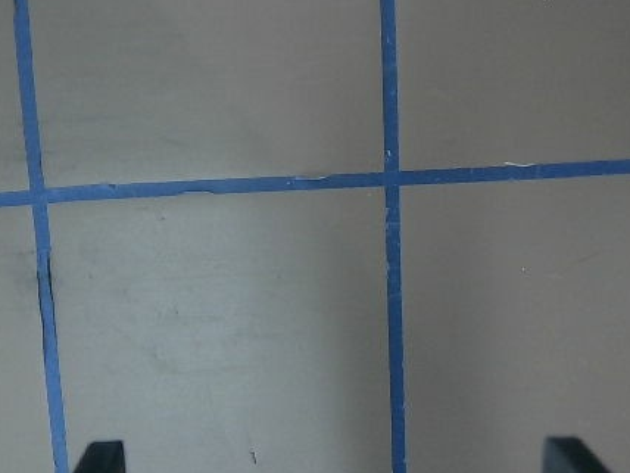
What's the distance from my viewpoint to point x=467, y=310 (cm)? 47.9 centimeters
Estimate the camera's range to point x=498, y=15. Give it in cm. 44.7 centimeters
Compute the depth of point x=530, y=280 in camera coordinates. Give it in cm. 47.7 centimeters
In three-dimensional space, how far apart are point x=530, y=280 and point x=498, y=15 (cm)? 17.9 centimeters
